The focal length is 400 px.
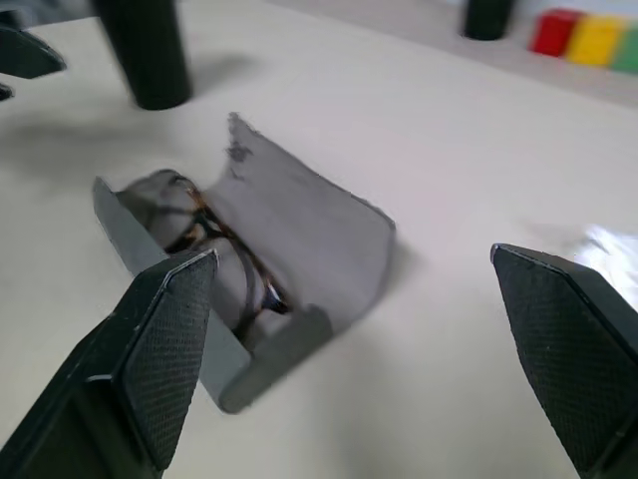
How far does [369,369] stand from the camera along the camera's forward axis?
17.5 cm

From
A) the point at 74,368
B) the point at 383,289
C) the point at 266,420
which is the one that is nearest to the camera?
the point at 74,368

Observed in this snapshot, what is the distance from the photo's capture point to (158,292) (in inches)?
2.75

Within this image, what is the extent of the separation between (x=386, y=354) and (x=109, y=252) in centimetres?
18.0

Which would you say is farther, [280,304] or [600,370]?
[280,304]

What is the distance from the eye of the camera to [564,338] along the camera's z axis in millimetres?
71

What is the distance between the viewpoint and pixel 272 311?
196 millimetres

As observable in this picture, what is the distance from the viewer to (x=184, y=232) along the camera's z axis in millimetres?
238

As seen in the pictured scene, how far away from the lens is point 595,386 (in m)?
0.063

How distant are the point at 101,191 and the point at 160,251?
0.077 m

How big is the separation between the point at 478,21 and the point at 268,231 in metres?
0.432

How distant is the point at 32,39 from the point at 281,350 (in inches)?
9.67

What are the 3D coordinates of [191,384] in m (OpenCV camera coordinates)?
(-0.027, 0.031, 0.080)

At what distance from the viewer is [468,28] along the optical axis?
49.8cm

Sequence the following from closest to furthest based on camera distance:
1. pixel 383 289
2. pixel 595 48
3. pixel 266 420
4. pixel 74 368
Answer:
pixel 74 368, pixel 266 420, pixel 383 289, pixel 595 48

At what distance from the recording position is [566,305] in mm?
71

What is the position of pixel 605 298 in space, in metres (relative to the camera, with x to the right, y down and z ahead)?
(0.049, 0.011, 0.066)

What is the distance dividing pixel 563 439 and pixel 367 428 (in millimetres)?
94

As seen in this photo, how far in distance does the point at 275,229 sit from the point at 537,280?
0.572 ft

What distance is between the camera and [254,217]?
0.249 metres

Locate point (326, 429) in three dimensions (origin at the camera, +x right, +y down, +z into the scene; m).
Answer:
(0.003, 0.078, 0.156)

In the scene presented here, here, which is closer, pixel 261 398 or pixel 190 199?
pixel 261 398

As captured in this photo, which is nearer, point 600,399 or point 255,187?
point 600,399
